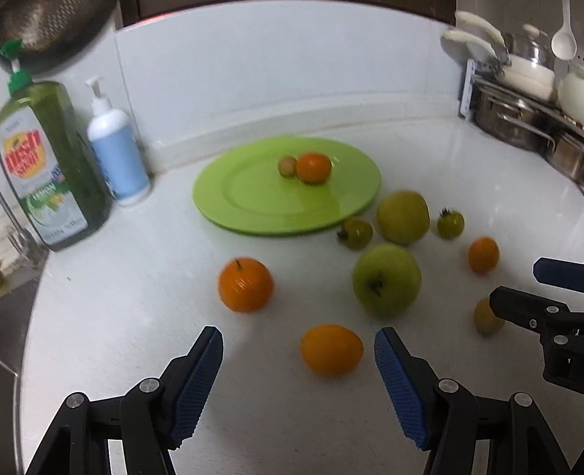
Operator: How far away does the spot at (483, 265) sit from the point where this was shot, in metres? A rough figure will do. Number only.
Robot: 0.20
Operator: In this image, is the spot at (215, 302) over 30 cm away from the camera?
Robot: No
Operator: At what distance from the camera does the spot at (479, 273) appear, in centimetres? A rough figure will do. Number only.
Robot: 21
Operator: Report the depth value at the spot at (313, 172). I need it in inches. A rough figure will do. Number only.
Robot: 12
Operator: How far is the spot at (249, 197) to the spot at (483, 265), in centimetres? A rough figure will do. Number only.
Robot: 25
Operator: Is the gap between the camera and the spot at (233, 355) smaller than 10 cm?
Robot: No
